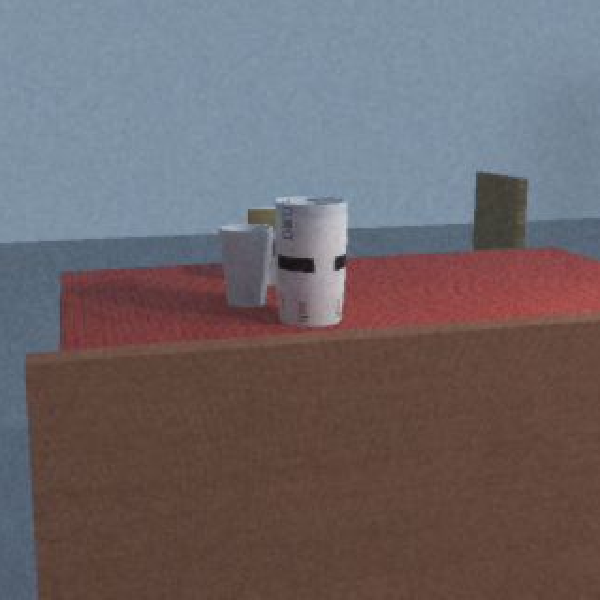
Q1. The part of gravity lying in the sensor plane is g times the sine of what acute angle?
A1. 76°

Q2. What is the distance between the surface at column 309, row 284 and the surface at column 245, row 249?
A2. 113 mm

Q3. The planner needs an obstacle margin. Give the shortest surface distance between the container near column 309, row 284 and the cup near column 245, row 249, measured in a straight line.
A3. 33 mm

